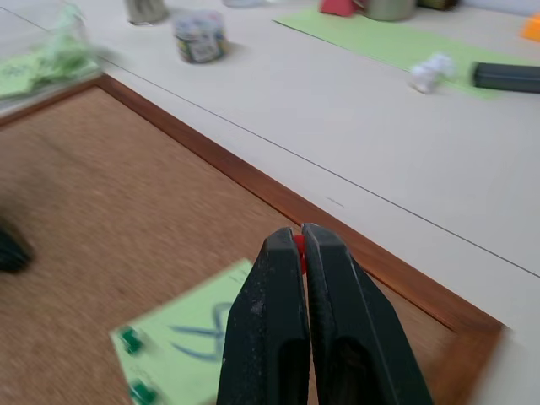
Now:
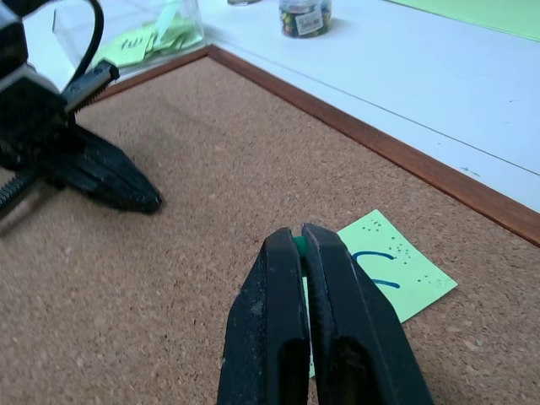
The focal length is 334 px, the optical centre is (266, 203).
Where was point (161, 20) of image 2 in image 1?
[49, 44]
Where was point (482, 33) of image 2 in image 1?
[361, 61]
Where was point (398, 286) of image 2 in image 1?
hidden
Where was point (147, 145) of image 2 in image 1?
[21, 192]
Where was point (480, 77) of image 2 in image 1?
[355, 105]
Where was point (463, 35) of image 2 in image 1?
[345, 63]
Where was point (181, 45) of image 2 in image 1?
[71, 73]
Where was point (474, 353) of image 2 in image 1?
hidden
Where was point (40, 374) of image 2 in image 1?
out of view
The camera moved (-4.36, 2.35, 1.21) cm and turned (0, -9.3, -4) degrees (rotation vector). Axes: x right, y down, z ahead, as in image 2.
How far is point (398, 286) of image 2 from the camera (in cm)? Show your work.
In image 1: hidden, so can't triangulate
Estimated depth: about 14.5 cm
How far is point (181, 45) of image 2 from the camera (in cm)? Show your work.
In image 1: (71, 73)
Lens distortion: small
Without the rotation = (71, 73) rotated by (0, 9.3, 4) degrees = (146, 72)
Parallax in x = 146 - 181 = -35 px
Pixels from centre = 146 - 266 = -120 px
Depth = (focal length * move right - pixels from centre * move ahead) / parallax = (334 * (-4.36) - (-120) * 1.21) / (-35) = (-1456.24 - (-145.2)) / (-35) = -1311.04 / (-35) = 37.5 cm
